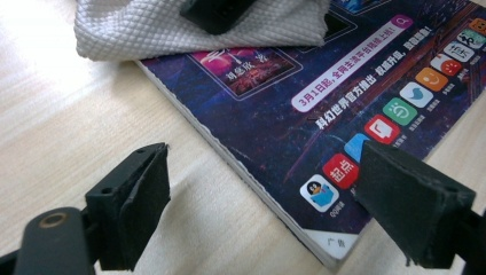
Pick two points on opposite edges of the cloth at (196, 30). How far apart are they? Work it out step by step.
Physical size: about 12.8 cm
Endpoints: (75, 30), (326, 30)
Apparent size = 326 - 75 = 251 px
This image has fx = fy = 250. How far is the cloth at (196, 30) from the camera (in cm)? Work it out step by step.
Depth = focal length * physical size / apparent size = 250 * 12.8 / 251 = 12.7 cm
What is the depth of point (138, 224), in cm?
7.0
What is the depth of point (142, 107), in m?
0.131
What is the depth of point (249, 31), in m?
0.132
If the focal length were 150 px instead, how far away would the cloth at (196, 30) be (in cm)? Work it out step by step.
Depth = focal length * physical size / apparent size = 150 * 12.8 / 251 = 7.6 cm
